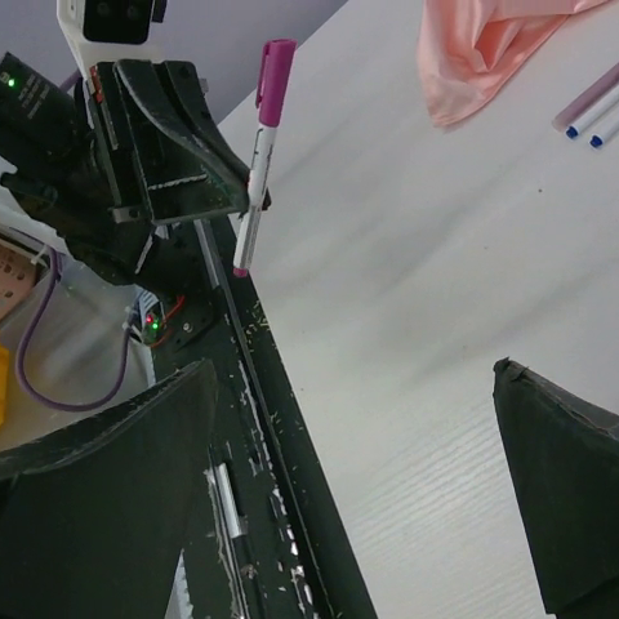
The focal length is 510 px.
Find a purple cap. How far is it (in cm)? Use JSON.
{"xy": [277, 52], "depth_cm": 23.2}
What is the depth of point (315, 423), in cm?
43.2
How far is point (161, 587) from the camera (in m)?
0.109
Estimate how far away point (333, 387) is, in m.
0.438
